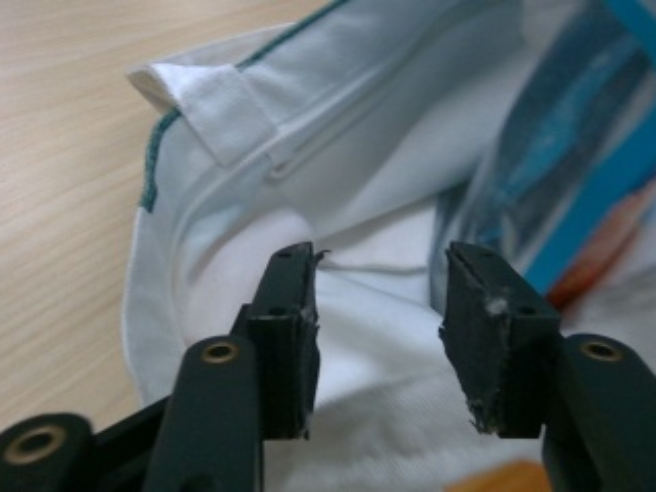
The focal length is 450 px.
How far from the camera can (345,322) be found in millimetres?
188

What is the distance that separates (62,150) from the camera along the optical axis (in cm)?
25.4

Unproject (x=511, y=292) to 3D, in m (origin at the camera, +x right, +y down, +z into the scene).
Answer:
(0.033, 0.008, 0.078)

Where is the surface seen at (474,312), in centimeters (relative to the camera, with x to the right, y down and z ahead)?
(2.8, 1.3, 8.3)

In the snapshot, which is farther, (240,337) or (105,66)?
(105,66)

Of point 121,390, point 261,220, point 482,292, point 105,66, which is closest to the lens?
point 482,292

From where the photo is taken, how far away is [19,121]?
26.5cm

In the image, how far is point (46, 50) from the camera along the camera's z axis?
1.017 feet

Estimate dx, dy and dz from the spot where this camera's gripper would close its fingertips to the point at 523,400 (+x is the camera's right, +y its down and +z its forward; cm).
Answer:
(1.9, 1.9, -4.0)

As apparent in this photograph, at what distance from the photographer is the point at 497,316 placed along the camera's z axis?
7.4 cm

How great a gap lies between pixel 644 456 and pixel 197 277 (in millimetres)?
184

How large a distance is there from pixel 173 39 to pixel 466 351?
33.6 centimetres

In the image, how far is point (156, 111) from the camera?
0.282 metres

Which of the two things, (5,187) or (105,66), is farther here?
(105,66)

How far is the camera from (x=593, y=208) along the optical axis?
0.186 metres

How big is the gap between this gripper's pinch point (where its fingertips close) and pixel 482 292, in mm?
36

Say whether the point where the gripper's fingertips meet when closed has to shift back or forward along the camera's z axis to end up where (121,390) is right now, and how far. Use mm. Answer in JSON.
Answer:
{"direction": "forward", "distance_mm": 64}

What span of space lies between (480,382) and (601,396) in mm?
26

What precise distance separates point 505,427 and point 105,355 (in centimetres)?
16.5

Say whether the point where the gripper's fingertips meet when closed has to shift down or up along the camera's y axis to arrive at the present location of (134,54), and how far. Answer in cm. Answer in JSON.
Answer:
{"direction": "up", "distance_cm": 14.3}

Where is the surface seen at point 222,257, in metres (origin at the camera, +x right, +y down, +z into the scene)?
(-0.049, 0.005, 0.210)

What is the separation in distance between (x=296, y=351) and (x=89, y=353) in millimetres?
145

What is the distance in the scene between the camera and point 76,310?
196 millimetres

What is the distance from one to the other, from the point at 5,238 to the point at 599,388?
0.246 metres

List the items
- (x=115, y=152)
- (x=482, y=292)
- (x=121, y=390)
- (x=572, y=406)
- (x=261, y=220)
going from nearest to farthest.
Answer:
(x=572, y=406)
(x=482, y=292)
(x=121, y=390)
(x=261, y=220)
(x=115, y=152)

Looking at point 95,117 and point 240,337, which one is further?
point 95,117

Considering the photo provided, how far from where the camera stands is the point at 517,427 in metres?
0.074
